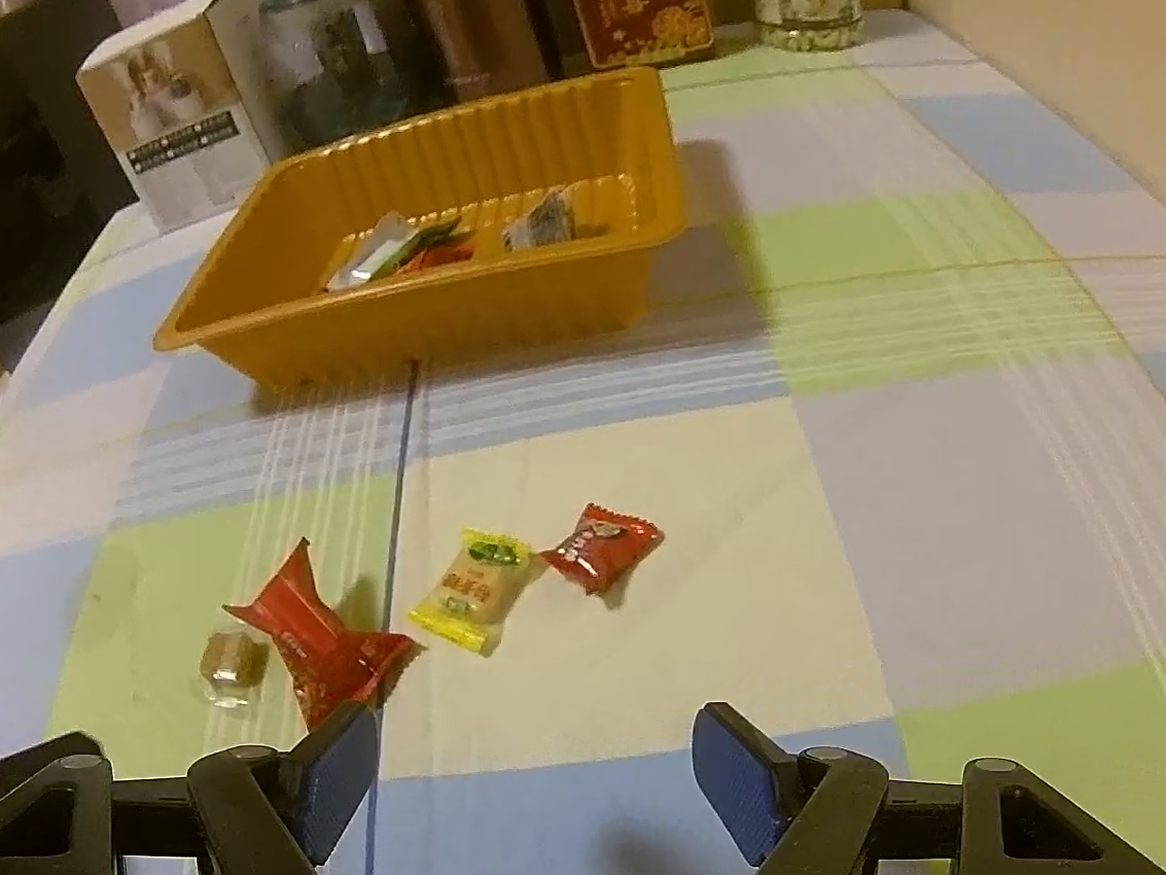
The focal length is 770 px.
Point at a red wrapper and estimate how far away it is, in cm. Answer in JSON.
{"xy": [331, 663], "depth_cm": 26.7}
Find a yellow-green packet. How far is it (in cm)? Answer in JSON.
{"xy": [474, 593], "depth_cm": 27.6}
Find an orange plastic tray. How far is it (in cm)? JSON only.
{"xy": [481, 161], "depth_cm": 45.9}
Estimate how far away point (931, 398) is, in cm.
29.0
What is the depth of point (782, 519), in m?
0.276
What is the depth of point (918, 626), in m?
0.235
